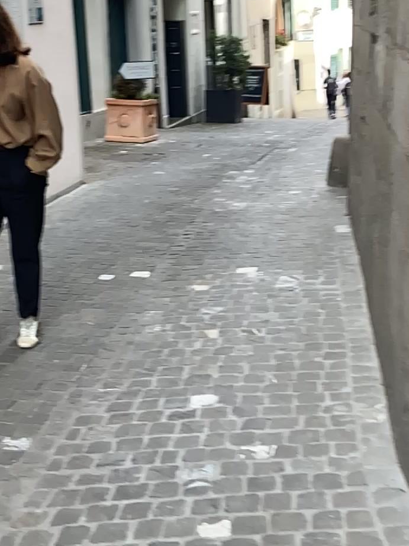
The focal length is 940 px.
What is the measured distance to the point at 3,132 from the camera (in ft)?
13.5

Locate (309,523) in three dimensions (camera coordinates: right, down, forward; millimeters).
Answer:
(309, 729, 2807)

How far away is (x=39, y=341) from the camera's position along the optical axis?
4488 millimetres

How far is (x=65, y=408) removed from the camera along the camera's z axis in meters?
3.75

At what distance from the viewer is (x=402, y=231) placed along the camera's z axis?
2842 mm

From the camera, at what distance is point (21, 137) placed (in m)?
4.11

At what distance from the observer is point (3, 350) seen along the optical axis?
4.31 meters

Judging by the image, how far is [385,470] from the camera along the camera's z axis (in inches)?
121

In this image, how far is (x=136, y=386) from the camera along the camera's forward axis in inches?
155

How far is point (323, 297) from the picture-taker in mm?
4939
